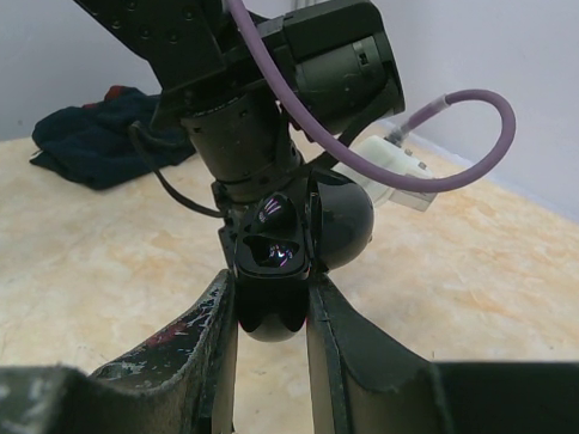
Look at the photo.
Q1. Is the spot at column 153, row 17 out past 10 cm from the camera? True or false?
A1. true

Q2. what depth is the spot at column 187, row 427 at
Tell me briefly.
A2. Somewhere near 6.2 cm.

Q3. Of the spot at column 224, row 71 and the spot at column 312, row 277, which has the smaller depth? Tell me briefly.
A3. The spot at column 312, row 277, by the look of it.

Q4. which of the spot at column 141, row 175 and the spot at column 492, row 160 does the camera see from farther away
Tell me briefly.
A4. The spot at column 141, row 175 is more distant.

